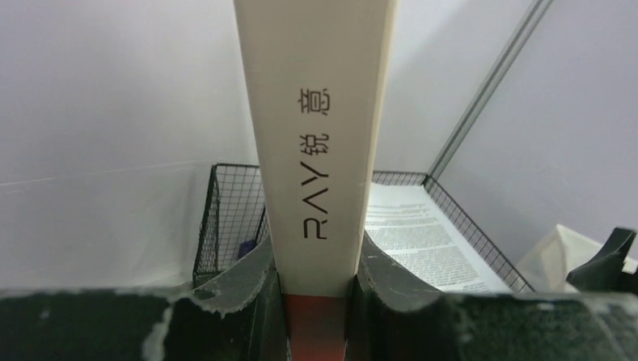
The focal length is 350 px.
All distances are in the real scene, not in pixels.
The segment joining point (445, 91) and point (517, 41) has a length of 21.2 centimetres.
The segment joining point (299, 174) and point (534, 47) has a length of 90.2 centimetres.
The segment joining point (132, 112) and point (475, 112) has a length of 77.3 centimetres.
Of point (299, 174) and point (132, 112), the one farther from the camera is point (132, 112).
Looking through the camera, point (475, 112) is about 86.9 centimetres away.
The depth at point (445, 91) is 76.3 centimetres.
